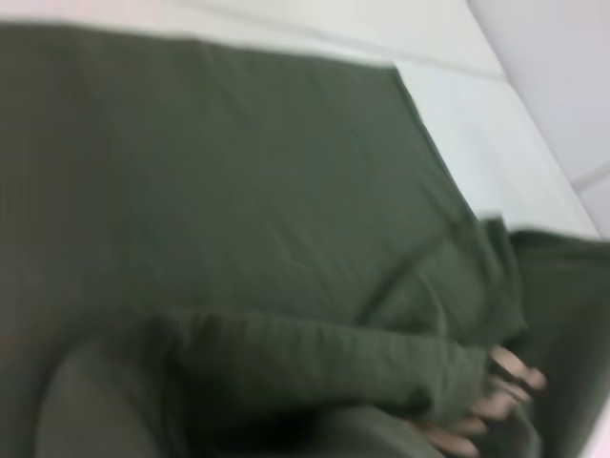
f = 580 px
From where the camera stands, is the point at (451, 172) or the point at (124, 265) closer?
point at (124, 265)
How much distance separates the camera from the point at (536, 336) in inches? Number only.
20.8
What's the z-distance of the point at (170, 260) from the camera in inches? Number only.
12.9
